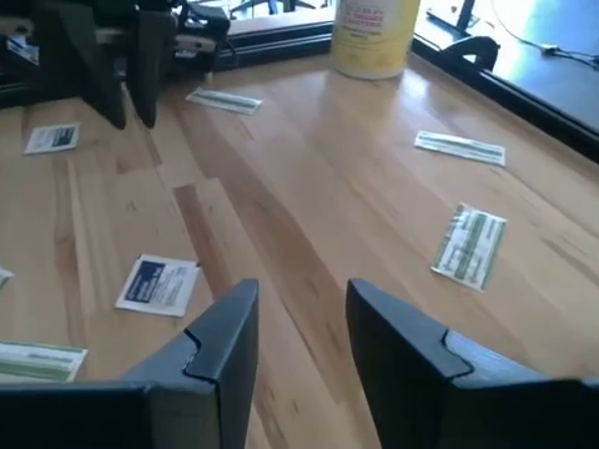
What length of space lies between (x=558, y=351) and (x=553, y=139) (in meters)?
0.277

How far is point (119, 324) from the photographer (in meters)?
0.264

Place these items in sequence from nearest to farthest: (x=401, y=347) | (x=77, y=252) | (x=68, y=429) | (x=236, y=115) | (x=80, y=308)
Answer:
(x=68, y=429), (x=401, y=347), (x=80, y=308), (x=77, y=252), (x=236, y=115)

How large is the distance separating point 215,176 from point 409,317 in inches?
12.79

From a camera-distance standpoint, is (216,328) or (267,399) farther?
(267,399)

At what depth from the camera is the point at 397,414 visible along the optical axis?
0.077 meters

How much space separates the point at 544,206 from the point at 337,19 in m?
0.335

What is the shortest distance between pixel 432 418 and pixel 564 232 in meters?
0.354

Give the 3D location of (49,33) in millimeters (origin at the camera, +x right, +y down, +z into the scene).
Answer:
(-152, -117, 234)

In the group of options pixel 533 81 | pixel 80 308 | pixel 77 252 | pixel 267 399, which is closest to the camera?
pixel 267 399

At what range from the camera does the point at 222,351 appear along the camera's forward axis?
6.5cm

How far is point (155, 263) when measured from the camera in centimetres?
30.4

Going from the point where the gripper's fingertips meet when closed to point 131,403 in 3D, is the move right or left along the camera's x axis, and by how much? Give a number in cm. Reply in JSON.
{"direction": "left", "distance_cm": 1.7}

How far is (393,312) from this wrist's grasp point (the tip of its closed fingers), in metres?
0.030

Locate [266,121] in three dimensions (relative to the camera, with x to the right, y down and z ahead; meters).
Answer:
(-0.038, -0.117, 0.458)

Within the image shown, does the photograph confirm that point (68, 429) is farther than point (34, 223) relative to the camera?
No

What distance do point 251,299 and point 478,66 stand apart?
1.847 feet

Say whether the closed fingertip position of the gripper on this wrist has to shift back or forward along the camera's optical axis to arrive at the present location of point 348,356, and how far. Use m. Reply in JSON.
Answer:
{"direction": "forward", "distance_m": 0.151}

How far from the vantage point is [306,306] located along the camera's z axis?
285 mm

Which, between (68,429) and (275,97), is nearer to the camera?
(68,429)

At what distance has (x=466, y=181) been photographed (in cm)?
39.7

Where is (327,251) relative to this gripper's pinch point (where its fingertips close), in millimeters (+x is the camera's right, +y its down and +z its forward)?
(19, 2, 214)

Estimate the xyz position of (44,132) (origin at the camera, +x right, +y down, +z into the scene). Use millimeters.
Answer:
(-279, -100, 420)

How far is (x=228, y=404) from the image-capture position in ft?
0.212

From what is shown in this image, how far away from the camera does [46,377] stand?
0.771ft

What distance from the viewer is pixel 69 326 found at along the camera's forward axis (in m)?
0.261

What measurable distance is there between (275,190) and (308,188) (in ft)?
0.103
